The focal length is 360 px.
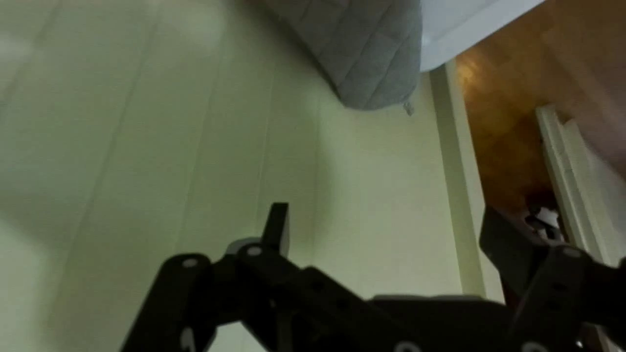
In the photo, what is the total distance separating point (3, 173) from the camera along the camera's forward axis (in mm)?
279

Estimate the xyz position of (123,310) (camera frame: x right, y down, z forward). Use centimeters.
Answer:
(-16.1, 11.2, 30.1)

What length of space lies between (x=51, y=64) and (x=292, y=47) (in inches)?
12.89

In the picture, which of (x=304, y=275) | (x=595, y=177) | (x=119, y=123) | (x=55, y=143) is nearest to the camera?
(x=304, y=275)

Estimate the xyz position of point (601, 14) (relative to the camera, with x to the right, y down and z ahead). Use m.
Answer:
(0.923, -0.526, 1.161)

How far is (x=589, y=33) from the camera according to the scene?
122.9 centimetres

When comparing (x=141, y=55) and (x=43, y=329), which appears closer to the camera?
(x=43, y=329)

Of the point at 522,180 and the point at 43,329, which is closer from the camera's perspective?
the point at 43,329

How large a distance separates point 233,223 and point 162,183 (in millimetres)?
85

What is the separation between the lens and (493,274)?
653mm

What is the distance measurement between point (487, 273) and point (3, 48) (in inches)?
28.44

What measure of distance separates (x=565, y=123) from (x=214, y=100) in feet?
5.774

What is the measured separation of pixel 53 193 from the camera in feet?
0.971

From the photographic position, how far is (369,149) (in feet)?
1.991

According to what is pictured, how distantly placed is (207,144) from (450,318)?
36.0 centimetres

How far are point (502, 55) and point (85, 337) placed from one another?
4.846 feet

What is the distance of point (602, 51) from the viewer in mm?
1287

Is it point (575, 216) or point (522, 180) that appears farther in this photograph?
point (522, 180)

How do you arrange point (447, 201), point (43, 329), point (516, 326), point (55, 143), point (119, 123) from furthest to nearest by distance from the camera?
point (447, 201), point (119, 123), point (55, 143), point (43, 329), point (516, 326)

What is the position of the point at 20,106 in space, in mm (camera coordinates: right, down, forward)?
(-246, -59, 299)

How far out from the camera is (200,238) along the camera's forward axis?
364 mm

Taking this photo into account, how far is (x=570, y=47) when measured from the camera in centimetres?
128.4

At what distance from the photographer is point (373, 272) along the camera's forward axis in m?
0.516
